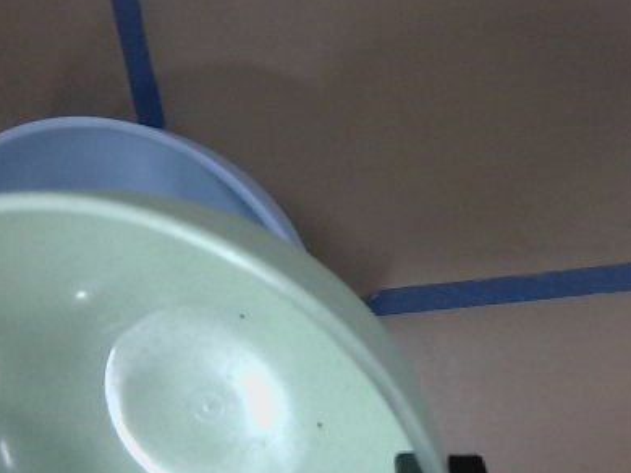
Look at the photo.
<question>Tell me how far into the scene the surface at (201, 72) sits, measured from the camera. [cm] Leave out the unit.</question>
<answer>26.5</answer>
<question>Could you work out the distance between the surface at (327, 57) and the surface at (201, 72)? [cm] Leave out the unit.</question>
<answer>4.5</answer>
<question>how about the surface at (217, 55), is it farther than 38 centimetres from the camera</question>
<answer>No</answer>
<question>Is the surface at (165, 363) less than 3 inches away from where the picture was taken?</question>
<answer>No</answer>
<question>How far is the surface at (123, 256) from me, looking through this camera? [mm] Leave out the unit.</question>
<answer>161</answer>
